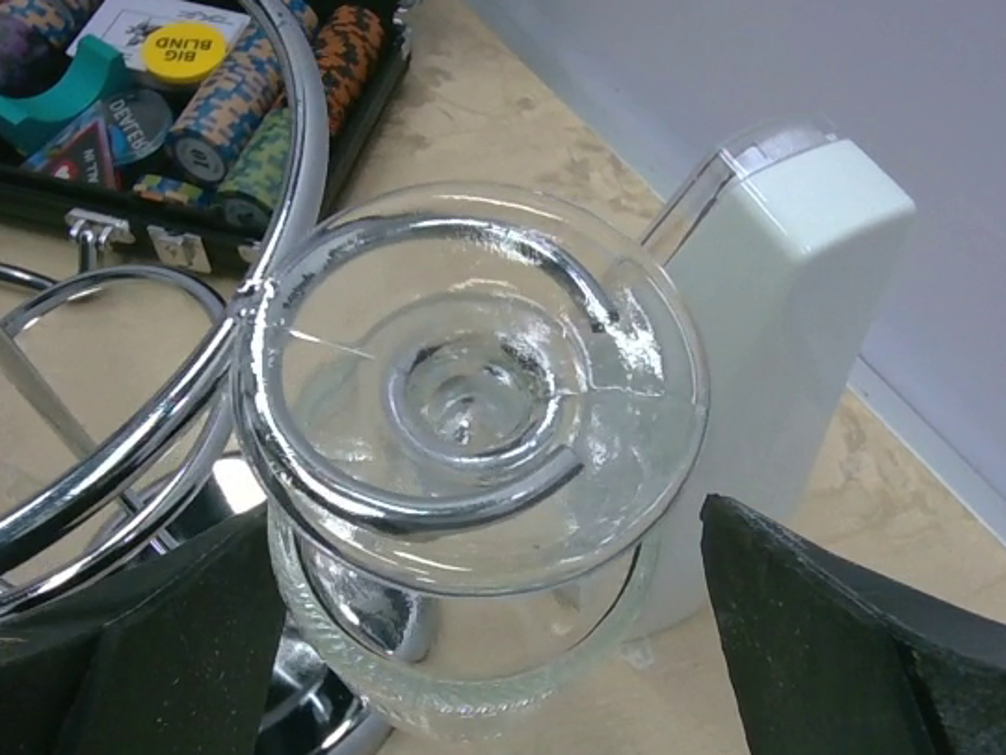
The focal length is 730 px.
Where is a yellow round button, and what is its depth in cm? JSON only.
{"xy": [186, 51], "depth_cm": 43.4}
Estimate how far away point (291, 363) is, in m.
0.090
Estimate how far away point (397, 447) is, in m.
0.089
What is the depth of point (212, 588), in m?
0.107
